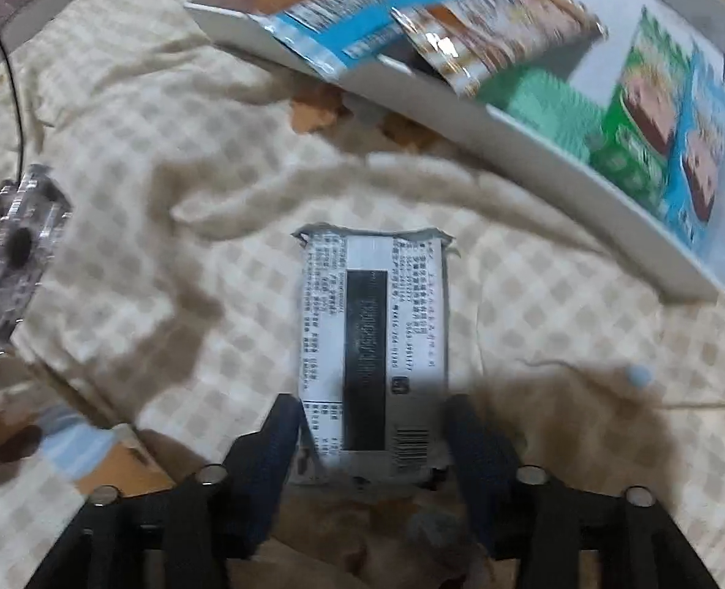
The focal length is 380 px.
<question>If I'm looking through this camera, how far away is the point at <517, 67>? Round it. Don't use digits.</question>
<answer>four inches</answer>
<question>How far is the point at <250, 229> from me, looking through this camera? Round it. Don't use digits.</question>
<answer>six inches</answer>
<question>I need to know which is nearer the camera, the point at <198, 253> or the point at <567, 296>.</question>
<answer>the point at <567, 296></answer>
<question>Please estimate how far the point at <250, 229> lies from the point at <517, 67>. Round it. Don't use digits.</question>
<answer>five inches</answer>
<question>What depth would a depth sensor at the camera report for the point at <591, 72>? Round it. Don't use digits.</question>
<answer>five inches</answer>
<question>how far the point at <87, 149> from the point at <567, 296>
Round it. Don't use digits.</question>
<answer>eight inches</answer>
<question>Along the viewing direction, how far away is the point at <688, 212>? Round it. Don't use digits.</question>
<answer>four inches</answer>
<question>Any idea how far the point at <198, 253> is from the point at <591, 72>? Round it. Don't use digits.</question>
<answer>eight inches</answer>
